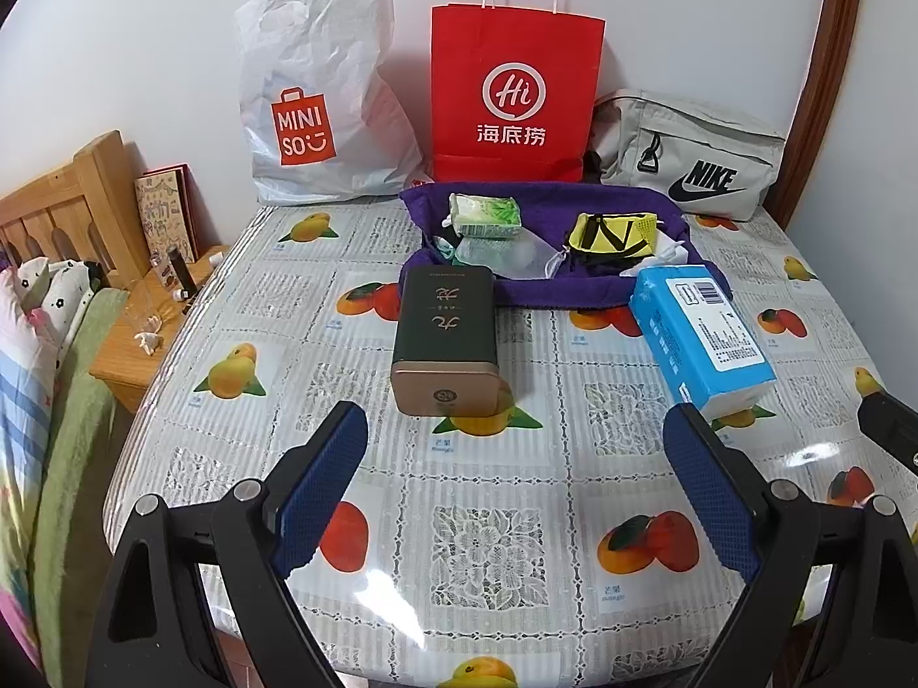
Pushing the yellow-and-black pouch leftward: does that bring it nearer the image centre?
Yes
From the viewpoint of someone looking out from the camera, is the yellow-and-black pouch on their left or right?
Right
